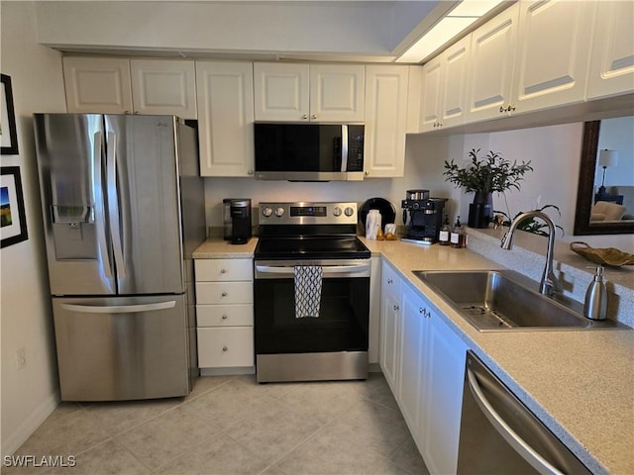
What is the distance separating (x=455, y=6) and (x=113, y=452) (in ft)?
8.94

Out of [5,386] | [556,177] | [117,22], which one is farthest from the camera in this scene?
[556,177]

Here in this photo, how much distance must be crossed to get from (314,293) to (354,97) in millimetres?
1386

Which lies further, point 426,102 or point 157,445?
point 426,102

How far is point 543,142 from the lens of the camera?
9.98 ft

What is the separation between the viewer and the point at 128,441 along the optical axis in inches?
85.8

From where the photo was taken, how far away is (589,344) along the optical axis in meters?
1.30

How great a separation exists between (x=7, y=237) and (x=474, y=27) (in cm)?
261

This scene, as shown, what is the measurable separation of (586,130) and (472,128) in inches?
39.8

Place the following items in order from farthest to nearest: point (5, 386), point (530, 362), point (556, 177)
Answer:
point (556, 177)
point (5, 386)
point (530, 362)

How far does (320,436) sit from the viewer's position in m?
2.22

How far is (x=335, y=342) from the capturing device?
272 cm

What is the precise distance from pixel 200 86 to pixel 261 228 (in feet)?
3.53

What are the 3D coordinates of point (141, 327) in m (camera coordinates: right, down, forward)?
(-1.07, 0.54, 2.43)

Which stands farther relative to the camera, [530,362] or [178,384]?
[178,384]

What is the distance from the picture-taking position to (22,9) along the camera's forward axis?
7.27 ft

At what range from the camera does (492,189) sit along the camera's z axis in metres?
2.61

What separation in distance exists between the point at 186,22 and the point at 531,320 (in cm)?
253

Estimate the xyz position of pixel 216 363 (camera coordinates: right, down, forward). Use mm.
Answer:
(-691, 868, 2752)

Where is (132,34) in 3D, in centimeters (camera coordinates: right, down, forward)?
(-112, -123, 242)

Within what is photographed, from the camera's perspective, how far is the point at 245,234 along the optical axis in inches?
114

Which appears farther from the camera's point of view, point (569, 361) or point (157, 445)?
point (157, 445)

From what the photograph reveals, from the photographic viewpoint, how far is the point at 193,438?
2.20 metres
